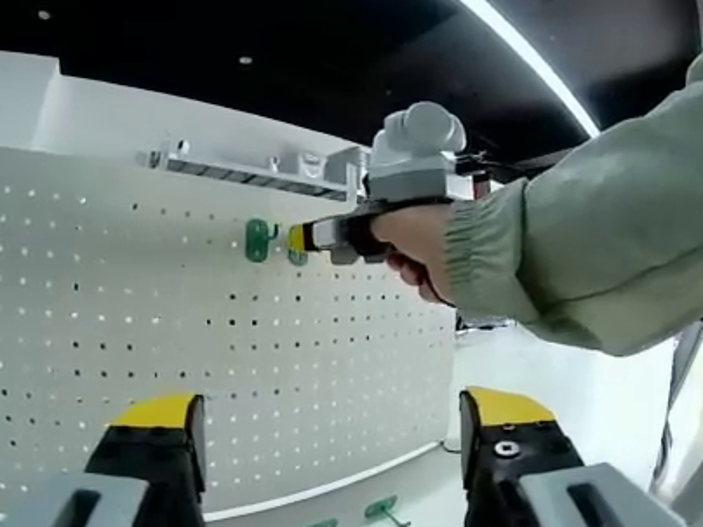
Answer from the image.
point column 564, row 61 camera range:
2.60 metres
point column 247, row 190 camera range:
0.36 metres
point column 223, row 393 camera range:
0.34 metres
